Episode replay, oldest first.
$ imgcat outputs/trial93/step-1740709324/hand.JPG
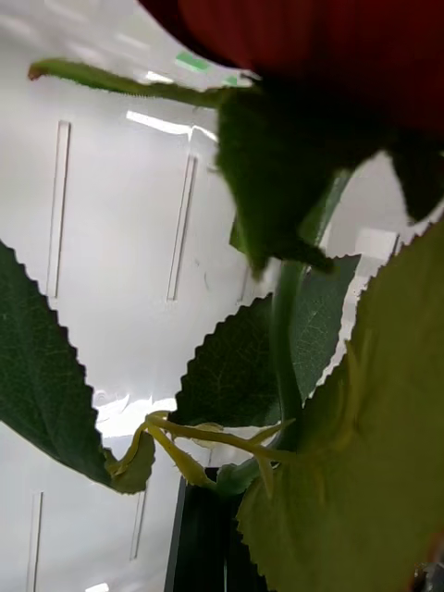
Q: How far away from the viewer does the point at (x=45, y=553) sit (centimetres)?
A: 19
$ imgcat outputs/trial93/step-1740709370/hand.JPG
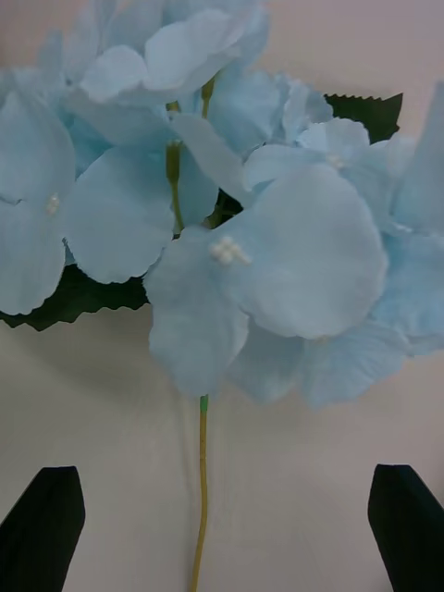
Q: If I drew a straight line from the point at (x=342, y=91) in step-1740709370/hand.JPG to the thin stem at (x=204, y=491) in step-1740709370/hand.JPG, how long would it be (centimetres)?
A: 21
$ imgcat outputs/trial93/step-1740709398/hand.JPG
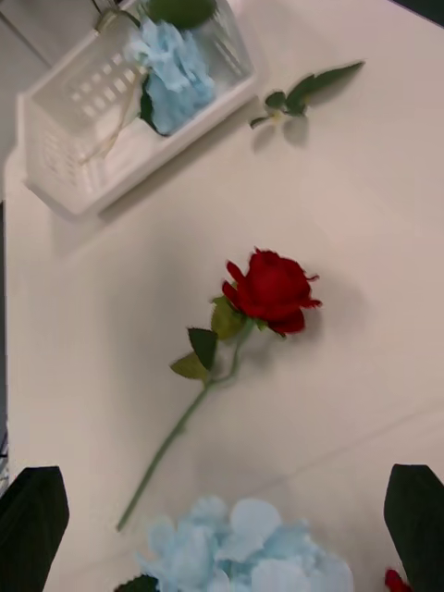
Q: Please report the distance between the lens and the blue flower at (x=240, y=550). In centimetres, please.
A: 23
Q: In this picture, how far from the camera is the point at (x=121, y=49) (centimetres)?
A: 62
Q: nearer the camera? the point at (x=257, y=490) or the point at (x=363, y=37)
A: point at (x=257, y=490)
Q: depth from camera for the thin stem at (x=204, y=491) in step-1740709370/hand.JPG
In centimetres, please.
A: 19
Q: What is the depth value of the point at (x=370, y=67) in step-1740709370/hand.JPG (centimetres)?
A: 17
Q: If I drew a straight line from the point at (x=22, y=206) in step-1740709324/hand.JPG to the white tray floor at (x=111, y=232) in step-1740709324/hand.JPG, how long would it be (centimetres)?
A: 4
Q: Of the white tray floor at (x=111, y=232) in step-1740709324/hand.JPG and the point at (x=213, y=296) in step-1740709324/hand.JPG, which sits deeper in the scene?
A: point at (x=213, y=296) in step-1740709324/hand.JPG
